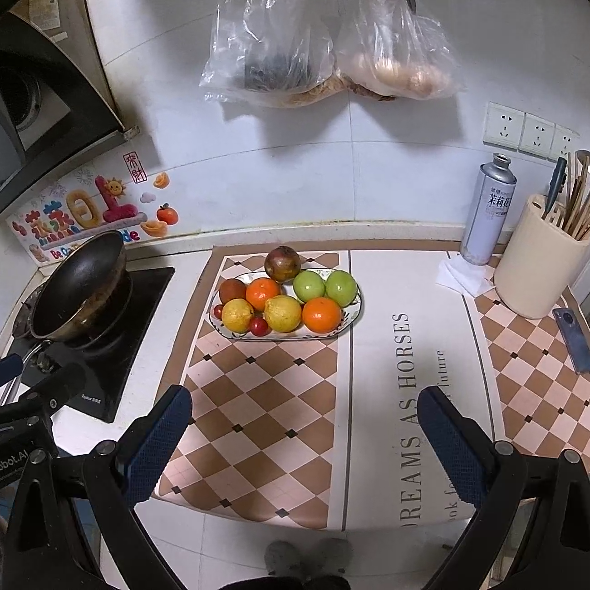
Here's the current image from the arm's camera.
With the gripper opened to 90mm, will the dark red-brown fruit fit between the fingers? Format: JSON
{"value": true}
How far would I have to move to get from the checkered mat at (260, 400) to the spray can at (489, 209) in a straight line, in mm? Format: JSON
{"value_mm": 534}
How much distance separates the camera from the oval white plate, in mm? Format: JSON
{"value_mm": 470}
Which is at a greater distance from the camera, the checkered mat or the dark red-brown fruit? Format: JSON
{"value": "dark red-brown fruit"}
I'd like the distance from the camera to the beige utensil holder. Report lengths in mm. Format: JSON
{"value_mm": 362}
